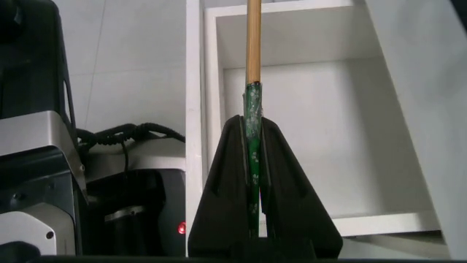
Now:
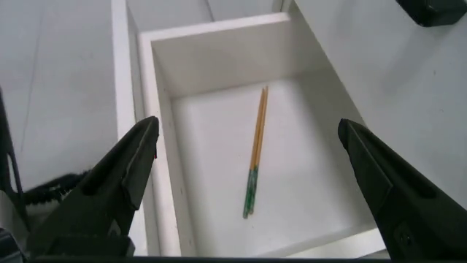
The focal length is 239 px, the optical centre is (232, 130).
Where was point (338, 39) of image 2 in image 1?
[396, 39]
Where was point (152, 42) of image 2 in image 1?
[216, 18]
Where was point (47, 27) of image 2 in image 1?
out of view
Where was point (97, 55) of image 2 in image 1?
[155, 14]
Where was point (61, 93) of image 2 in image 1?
[122, 48]
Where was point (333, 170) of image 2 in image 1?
[367, 158]
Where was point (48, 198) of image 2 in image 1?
[114, 142]
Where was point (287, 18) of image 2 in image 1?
[350, 4]
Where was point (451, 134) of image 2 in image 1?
out of view
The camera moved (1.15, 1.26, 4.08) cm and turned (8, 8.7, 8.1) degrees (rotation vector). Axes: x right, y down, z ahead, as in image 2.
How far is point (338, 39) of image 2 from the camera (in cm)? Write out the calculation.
Same point in image 1: (396, 39)
Lens distortion: small
With the camera's turn undone = (396, 39) rotated by (-8, -8.7, -8.1) degrees = (332, 64)
Parallax in y = 64 − 39 = 25 px
Pixels from centre = 64 − 130 = -66 px
Depth = (focal length × move down − pixels from centre × move ahead) ÷ parallax = (239 × 1.26 − (-66) × 4.08) ÷ 25 = (301.14 − (-269.28)) ÷ 25 = 570.42 ÷ 25 = 22.8 cm
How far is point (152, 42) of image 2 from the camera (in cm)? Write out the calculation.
Same point in image 1: (216, 18)
Lens distortion: small
With the camera's turn undone = (216, 18) rotated by (-8, -8.7, -8.1) degrees = (168, 60)
Parallax in y = 60 − 42 = 18 px
Pixels from centre = 60 − 130 = -70 px
Depth = (focal length × move down − pixels from centre × move ahead) ÷ parallax = (239 × 1.26 − (-70) × 4.08) ÷ 18 = (301.14 − (-285.6)) ÷ 18 = 586.74 ÷ 18 = 32.6 cm
